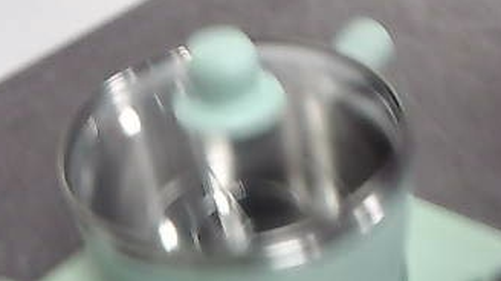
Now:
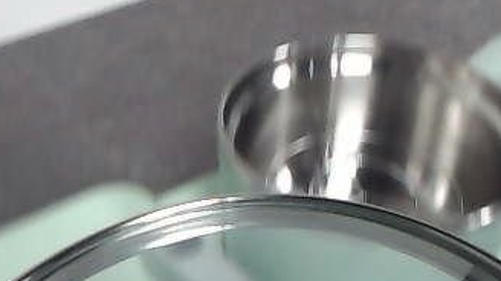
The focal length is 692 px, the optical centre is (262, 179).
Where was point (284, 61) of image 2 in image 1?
[126, 103]
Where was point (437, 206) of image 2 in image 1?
[332, 215]
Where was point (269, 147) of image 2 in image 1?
[138, 201]
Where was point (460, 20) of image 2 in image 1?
[330, 24]
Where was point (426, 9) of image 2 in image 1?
[295, 22]
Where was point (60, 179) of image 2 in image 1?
out of view
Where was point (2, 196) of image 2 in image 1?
out of view
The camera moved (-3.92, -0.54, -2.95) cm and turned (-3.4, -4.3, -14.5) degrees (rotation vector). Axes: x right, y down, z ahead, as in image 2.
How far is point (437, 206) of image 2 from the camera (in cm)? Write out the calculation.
Same point in image 1: (332, 215)
Lens distortion: small
Corrected for the turn = (332, 215) rotated by (3.4, 4.3, 14.5) degrees = (378, 198)
Disparity in x = 378 - 437 = -59 px
Pixels from centre = 378 - 262 = 116 px
Depth = (focal length * move right - pixels from centre * move ahead) / disparity = (692 * (-3.92) - 116 * (-2.95)) / (-59) = (-2712.64 - (-342.2)) / (-59) = -2370.44 / (-59) = 40.2 cm
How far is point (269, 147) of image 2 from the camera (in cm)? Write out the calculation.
Same point in image 1: (138, 201)
Lens distortion: small
Corrected for the turn = (138, 201) rotated by (3.4, 4.3, 14.5) degrees = (194, 135)
Disparity in x = 194 - 269 = -75 px
Pixels from centre = 194 - 262 = -68 px
Depth = (focal length * move right - pixels from centre * move ahead) / disparity = (692 * (-3.92) - (-68) * (-2.95)) / (-75) = (-2712.64 - 200.6) / (-75) = -2913.24 / (-75) = 38.8 cm
